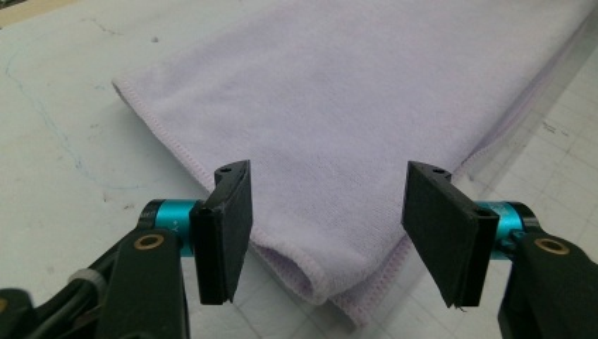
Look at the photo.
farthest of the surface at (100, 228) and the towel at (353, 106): the towel at (353, 106)
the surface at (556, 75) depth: 8.7in
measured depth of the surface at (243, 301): 5.3in
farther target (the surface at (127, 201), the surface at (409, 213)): the surface at (127, 201)
